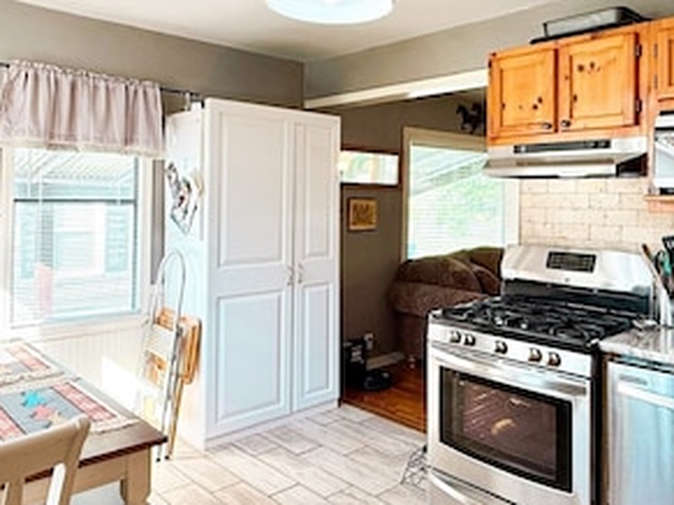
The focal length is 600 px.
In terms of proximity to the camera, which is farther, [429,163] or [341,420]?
[429,163]

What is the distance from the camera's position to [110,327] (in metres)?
3.87

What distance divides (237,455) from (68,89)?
7.58ft

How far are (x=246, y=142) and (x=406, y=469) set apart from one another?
2104 mm

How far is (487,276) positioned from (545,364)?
124 inches

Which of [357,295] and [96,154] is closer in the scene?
[96,154]

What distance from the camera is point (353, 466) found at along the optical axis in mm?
3450

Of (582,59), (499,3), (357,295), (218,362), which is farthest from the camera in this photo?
(357,295)

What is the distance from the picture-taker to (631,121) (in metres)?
2.46

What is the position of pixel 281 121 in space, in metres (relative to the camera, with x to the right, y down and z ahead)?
(-0.34, -0.88, 3.87)

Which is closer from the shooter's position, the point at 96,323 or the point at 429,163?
the point at 96,323

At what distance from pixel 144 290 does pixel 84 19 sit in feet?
5.65

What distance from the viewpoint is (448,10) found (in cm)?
321

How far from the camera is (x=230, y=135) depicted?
3.64 m

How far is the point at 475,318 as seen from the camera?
2.71 metres

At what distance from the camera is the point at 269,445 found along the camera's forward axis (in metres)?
3.75

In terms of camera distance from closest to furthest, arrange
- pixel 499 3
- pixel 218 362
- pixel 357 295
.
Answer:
pixel 499 3
pixel 218 362
pixel 357 295

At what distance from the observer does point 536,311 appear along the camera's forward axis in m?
2.77

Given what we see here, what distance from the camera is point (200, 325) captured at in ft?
11.1

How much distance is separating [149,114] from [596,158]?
268 cm

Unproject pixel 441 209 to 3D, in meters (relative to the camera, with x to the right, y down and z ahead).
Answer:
(1.09, -0.47, 6.00)

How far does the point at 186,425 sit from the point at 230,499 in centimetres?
84

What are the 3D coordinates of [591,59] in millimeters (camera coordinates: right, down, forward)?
(1175, -892, 2573)
